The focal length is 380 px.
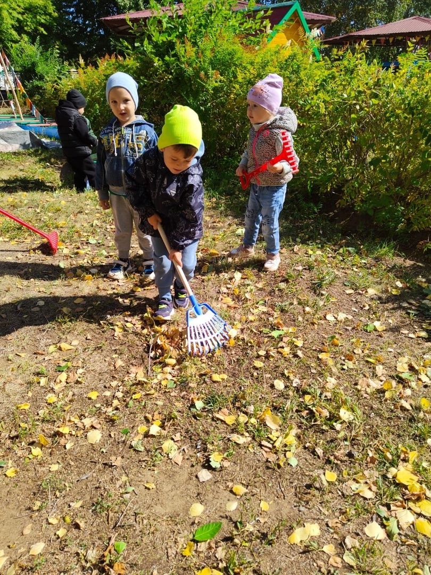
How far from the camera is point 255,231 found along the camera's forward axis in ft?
13.5

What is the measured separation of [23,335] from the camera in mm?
3246

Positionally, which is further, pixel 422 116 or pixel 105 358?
pixel 422 116

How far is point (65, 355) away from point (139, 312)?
2.43 feet

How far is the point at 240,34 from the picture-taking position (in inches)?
267

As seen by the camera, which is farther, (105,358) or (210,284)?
(210,284)

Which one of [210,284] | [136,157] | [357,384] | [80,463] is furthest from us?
[210,284]

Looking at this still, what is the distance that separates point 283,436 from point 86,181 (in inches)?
233

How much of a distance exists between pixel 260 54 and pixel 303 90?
4.44 feet

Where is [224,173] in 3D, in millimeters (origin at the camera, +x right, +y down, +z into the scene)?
(156, -2023, 6801)

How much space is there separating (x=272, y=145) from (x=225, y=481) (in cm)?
271

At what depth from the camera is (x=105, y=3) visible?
3047cm

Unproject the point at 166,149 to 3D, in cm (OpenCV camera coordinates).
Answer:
(-32, -89, 248)

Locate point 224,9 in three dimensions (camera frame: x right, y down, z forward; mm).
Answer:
(150, -4737, 6508)

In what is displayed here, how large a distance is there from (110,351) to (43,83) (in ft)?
57.0

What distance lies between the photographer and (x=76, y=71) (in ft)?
43.5

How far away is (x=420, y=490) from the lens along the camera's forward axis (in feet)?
6.79

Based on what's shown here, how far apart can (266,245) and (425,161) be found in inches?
74.5

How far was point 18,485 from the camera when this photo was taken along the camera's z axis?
214cm

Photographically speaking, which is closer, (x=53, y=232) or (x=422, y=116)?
(x=422, y=116)

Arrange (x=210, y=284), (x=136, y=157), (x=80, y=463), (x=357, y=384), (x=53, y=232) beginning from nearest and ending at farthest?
(x=80, y=463) < (x=357, y=384) < (x=136, y=157) < (x=210, y=284) < (x=53, y=232)

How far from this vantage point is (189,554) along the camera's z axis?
183 cm

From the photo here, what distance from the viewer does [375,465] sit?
2230mm
